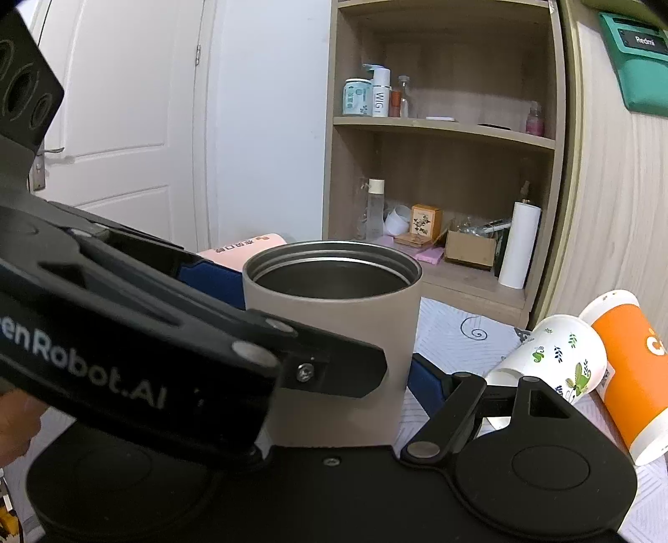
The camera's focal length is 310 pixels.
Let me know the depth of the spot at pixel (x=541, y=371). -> About 15 centimetres.
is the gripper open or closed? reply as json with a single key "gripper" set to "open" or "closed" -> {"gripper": "open"}
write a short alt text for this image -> black gripper around a beige metal-lined tumbler, with tipped-over cups and a wooden shelf in the background.
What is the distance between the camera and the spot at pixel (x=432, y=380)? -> 10 centimetres, roughly.
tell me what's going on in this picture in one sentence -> a black gripper has its jaws around a beige tumbler on a table covered with a light patterned cloth, with other cups lying nearby and a wooden shelf and white door behind.
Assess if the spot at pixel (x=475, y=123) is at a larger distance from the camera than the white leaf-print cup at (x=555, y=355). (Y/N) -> Y
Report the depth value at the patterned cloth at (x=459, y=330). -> About 28 centimetres from the camera.
